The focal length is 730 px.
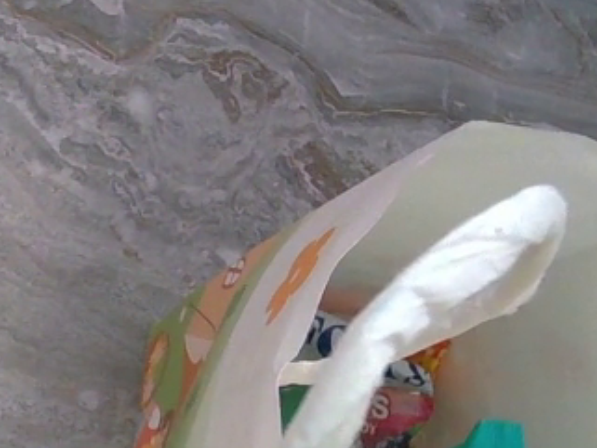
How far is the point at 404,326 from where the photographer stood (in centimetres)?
6.9

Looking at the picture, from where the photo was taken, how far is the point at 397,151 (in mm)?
488

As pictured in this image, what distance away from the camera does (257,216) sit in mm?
430

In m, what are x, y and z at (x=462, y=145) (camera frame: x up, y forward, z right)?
(0.017, 0.166, 0.035)

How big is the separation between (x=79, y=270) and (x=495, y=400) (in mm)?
213

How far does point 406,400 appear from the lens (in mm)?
328

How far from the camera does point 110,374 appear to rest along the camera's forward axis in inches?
14.31

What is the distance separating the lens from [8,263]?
361 mm

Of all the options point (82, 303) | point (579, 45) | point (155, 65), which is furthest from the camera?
point (579, 45)

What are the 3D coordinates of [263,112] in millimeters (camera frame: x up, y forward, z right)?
(68, 456, -23)

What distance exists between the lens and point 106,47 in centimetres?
42.6

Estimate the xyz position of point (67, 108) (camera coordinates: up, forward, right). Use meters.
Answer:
(0.065, 0.403, -0.129)

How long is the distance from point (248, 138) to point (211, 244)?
0.073 m

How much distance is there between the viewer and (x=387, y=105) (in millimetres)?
498

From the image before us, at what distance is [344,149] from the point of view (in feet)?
1.548

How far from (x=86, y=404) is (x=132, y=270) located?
7.6cm

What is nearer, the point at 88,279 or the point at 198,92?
the point at 88,279

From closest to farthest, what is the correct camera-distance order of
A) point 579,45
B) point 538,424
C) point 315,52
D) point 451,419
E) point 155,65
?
point 538,424, point 451,419, point 155,65, point 315,52, point 579,45

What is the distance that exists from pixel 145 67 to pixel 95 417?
20.5 centimetres

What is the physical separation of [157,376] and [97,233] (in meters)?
0.099

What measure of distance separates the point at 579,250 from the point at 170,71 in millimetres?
267

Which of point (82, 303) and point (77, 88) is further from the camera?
point (77, 88)

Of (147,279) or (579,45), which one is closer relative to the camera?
(147,279)
